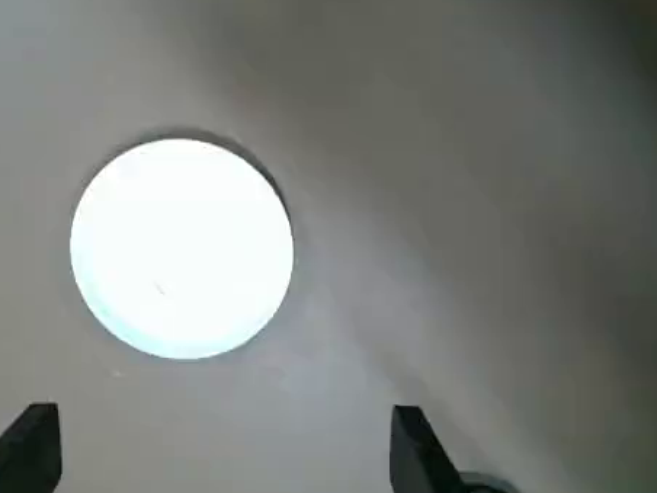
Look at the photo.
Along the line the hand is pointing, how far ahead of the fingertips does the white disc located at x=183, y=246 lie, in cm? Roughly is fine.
about 33 cm

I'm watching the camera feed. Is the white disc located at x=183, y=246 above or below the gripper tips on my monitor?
above

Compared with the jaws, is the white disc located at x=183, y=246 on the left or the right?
left

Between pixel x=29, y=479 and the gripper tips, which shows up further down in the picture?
pixel x=29, y=479

